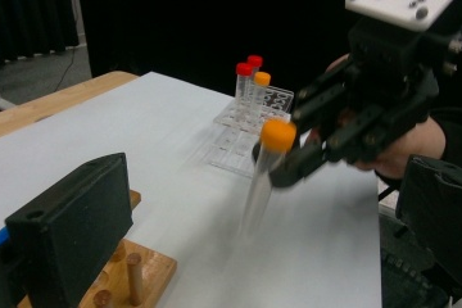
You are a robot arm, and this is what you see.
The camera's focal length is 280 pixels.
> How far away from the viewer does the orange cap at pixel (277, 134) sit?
Roughly 16.8 cm from the viewpoint.
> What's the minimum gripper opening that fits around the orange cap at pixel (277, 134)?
Around 2.0 cm, I'd say.
